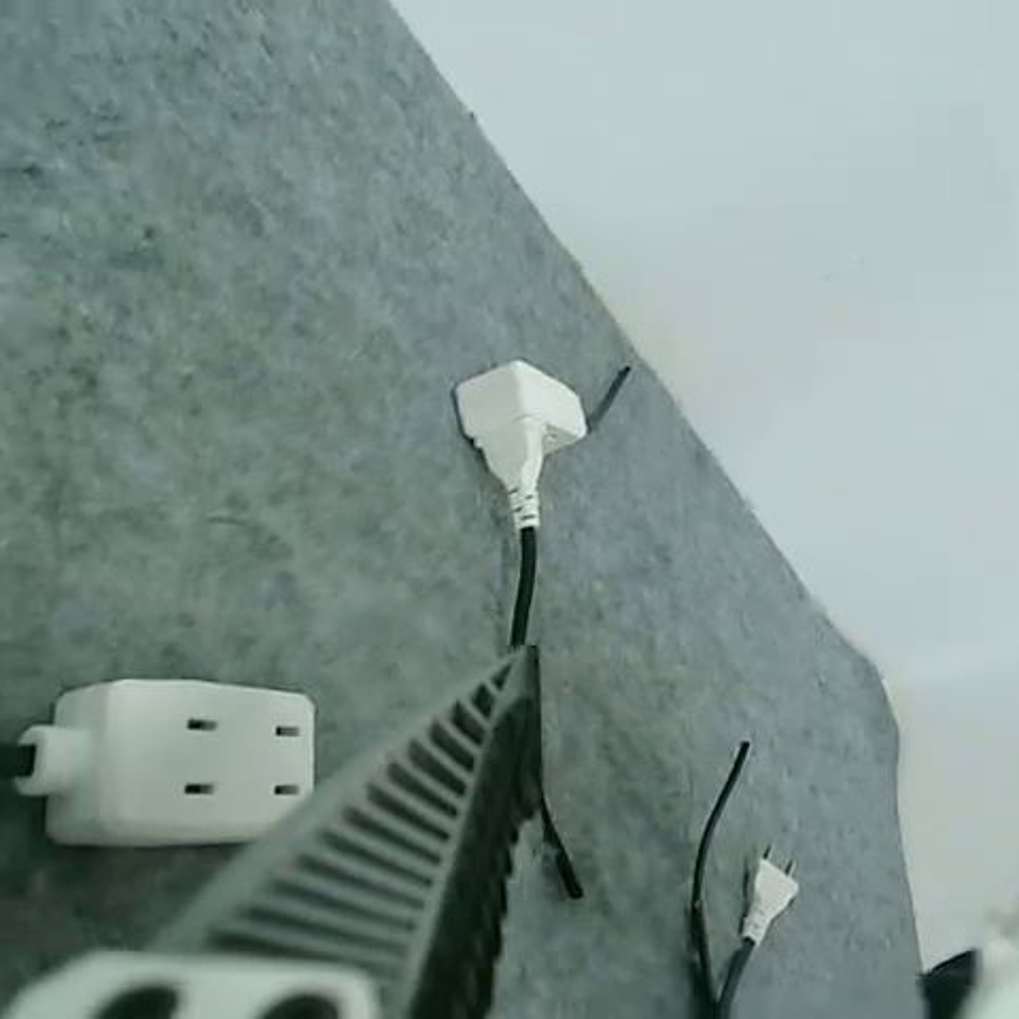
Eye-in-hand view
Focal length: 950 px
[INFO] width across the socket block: 2.9 centimeters
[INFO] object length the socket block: 5.4 centimeters
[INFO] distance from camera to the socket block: 17.8 centimeters
